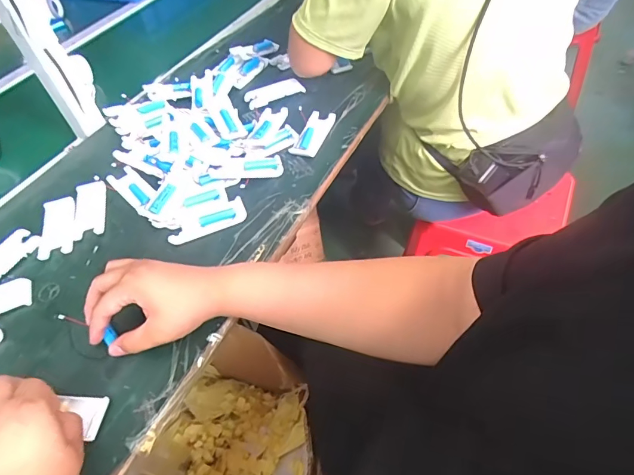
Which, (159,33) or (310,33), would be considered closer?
(310,33)

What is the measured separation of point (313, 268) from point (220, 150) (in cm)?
27.9

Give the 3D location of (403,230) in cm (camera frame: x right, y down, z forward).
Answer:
(31.8, -2.5, 150.1)

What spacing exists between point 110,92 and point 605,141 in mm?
1792

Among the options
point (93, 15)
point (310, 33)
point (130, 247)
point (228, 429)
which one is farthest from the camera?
point (93, 15)

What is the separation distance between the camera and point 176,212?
0.56 meters

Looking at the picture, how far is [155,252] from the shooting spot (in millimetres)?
535

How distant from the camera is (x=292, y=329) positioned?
449 millimetres

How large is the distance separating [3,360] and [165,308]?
0.668 ft

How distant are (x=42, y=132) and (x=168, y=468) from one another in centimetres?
66.1

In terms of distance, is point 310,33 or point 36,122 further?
point 36,122

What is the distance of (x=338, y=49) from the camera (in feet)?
2.08

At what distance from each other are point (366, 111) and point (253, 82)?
237 mm

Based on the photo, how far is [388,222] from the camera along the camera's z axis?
149.9 centimetres

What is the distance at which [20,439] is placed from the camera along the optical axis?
0.31 meters

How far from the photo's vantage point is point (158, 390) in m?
0.42

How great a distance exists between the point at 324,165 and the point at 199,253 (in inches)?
8.74

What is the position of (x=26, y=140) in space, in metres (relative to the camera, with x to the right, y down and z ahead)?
(-0.518, -0.173, 0.731)

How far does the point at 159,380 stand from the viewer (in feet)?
1.40

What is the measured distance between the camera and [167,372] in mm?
430

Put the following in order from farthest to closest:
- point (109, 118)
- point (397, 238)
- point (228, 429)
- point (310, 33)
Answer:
point (397, 238) → point (228, 429) → point (109, 118) → point (310, 33)

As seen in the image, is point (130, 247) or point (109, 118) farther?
point (109, 118)

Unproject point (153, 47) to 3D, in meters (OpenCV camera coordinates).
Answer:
(-0.470, -0.545, 1.176)
